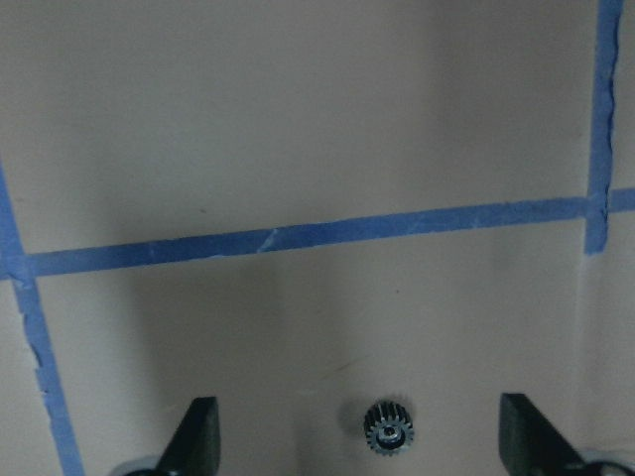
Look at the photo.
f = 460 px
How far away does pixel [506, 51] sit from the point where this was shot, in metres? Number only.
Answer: 0.176
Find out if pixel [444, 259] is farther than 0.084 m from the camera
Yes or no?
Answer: yes
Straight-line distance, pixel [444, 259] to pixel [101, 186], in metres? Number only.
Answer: 0.143
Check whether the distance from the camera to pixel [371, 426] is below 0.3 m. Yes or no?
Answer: yes
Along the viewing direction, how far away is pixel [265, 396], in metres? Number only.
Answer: 0.209
